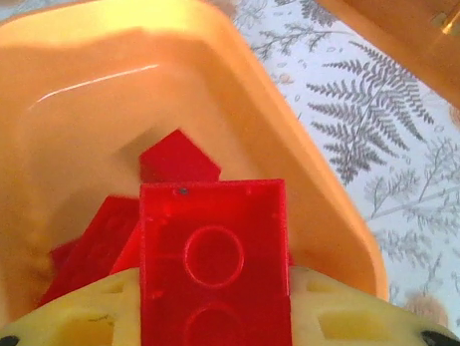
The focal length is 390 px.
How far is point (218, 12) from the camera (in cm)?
25.0
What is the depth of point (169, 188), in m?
0.08
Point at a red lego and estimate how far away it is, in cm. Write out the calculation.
Position in the image: (214, 271)
Edge pixels: (141, 285), (288, 283)
Apparent size = √((288 - 141)² + (285 - 283)²) = 147 px
Real size ≈ 2.9 cm
Depth = focal length · real size / apparent size = 390 · 2.9 / 147 = 7.7 cm
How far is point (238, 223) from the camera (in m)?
0.08
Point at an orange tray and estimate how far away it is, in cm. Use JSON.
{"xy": [71, 88], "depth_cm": 27.9}
